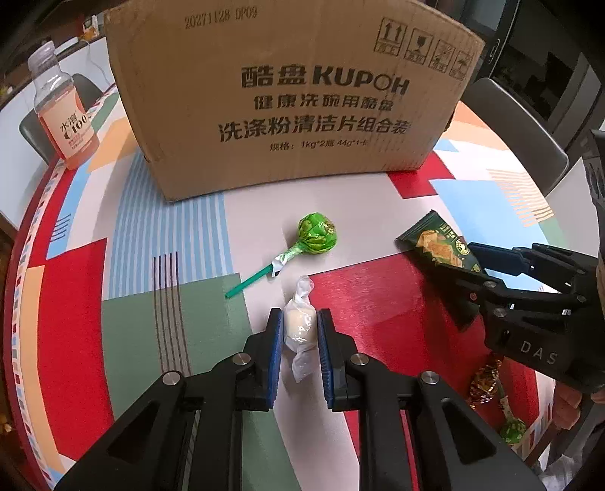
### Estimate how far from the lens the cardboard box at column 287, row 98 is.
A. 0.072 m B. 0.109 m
B

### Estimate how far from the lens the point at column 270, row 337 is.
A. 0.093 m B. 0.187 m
A

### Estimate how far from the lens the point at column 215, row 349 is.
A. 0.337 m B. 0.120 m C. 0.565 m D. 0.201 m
B

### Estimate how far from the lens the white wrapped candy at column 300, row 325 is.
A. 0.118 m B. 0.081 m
A

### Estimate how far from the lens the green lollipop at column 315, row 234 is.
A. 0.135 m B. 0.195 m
A

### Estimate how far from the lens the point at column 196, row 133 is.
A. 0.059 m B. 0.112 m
B

